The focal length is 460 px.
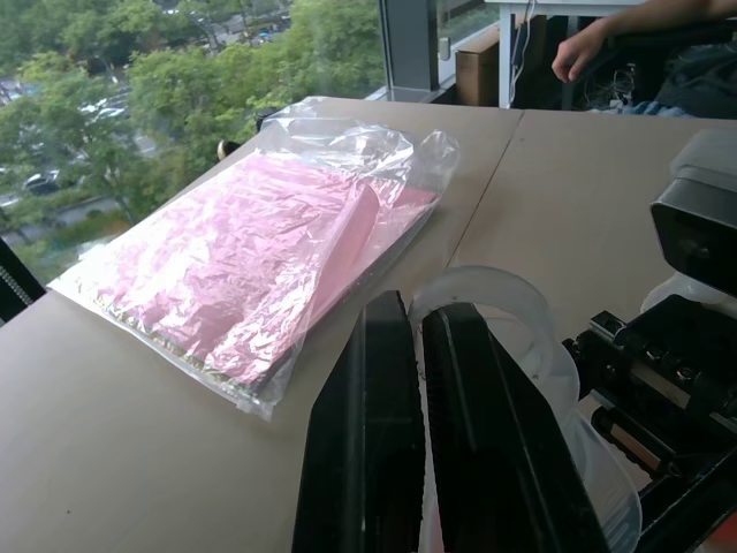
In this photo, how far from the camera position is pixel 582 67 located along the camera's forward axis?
0.79 metres

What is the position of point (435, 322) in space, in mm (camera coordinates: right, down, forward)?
(12, 8, 81)

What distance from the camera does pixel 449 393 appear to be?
66mm

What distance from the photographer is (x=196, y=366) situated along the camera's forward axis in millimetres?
360

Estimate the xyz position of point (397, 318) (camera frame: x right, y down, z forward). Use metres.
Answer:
(0.005, 0.007, 0.081)

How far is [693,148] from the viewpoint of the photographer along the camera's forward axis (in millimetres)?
135

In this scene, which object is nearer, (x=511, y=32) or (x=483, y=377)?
(x=483, y=377)

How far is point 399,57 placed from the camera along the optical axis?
1.01 metres

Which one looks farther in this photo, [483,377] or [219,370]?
[219,370]

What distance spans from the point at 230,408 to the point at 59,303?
25.8 centimetres

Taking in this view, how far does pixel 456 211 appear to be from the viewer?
482 mm

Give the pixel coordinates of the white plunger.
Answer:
(484,300)

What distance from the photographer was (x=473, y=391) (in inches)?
2.55

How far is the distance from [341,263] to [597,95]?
2.494ft

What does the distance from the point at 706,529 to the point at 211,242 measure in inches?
17.88

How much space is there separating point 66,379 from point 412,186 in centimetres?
37.7

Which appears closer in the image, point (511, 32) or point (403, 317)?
point (403, 317)

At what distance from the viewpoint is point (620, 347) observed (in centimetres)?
15.3
